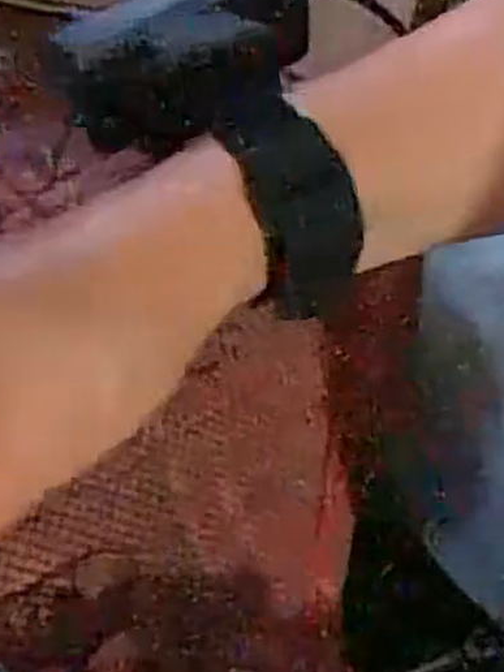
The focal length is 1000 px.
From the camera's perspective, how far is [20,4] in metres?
0.43

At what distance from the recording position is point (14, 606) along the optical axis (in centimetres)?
28.3

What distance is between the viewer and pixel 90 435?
23.2 centimetres

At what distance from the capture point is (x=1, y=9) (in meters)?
0.42

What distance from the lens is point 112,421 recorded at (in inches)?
9.18

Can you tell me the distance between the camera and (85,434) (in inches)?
9.12

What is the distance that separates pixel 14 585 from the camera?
28.5 cm

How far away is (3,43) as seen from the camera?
0.41 metres
